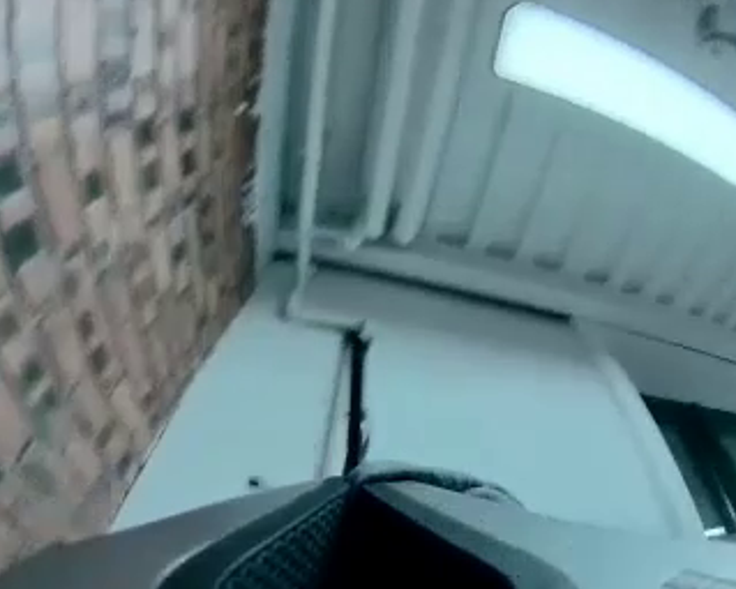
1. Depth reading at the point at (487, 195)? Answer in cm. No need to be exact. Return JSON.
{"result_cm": 142}
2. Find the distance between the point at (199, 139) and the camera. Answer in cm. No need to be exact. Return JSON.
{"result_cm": 60}
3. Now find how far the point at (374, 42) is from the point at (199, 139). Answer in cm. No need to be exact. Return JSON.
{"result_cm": 91}
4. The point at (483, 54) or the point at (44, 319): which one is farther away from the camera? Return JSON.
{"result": "point at (483, 54)"}
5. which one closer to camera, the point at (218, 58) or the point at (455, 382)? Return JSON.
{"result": "point at (218, 58)"}
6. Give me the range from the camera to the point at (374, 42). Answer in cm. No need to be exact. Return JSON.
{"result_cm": 115}
